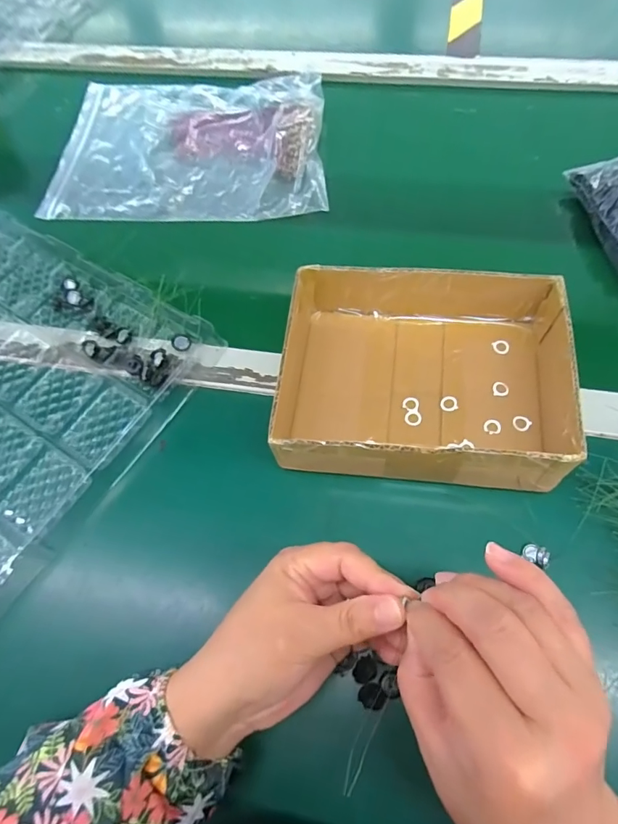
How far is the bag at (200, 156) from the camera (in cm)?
50.2
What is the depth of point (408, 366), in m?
0.311
